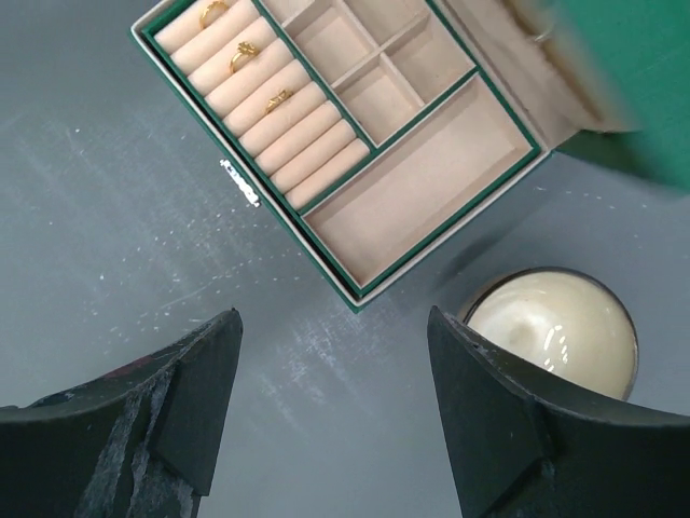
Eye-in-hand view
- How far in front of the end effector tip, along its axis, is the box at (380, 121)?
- Close to 17.7 centimeters.
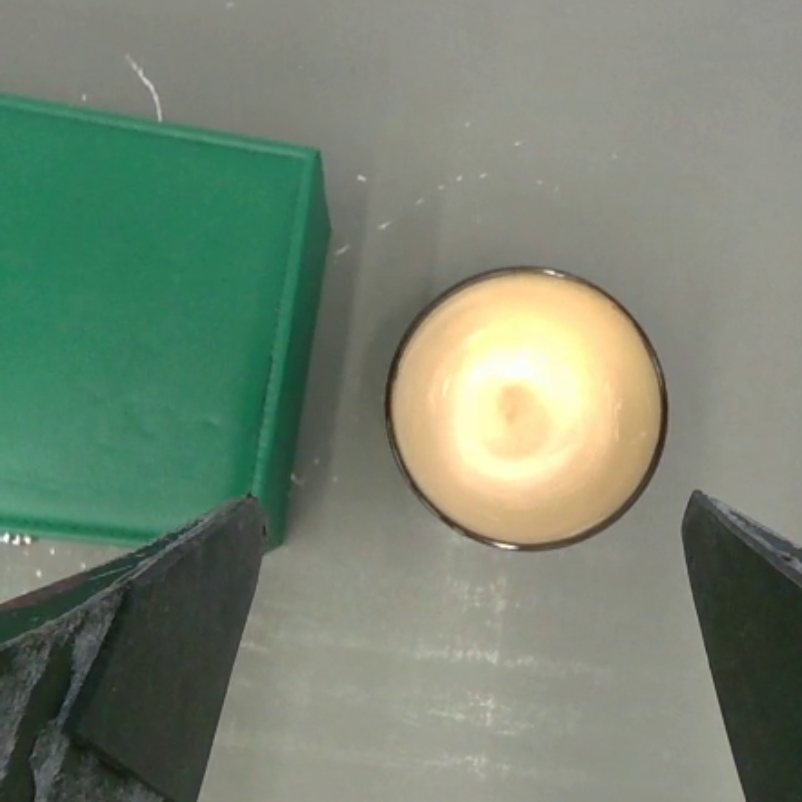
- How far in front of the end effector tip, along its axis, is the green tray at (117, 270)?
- Close to 14.2 centimeters.
